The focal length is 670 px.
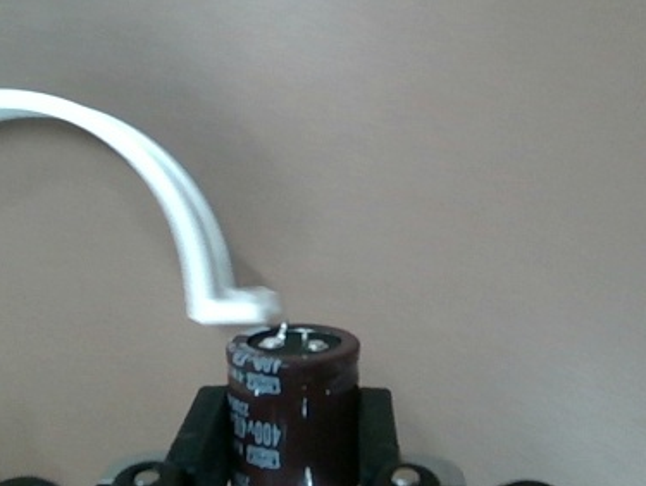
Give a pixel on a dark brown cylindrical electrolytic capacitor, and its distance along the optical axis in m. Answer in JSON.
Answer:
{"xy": [290, 442], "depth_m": 0.139}

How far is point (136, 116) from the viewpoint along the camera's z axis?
0.264 meters

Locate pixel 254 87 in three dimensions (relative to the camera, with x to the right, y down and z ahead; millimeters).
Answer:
(-27, -62, 261)

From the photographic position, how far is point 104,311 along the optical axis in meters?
0.271

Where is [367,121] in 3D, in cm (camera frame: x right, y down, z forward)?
(1.8, -4.8, 25.9)

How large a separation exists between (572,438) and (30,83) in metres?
0.258

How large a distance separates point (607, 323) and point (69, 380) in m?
0.215

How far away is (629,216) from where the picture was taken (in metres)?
0.257

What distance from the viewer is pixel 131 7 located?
0.261 metres

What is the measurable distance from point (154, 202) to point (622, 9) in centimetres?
19.9

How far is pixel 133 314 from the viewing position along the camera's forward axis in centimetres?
27.1

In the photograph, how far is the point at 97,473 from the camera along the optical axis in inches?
10.91

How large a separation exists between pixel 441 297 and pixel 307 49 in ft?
0.364

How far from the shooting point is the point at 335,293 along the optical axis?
0.872ft

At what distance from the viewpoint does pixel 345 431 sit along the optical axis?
14.5 cm

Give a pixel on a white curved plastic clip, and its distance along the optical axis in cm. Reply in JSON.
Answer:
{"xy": [12, 104], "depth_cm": 24.9}
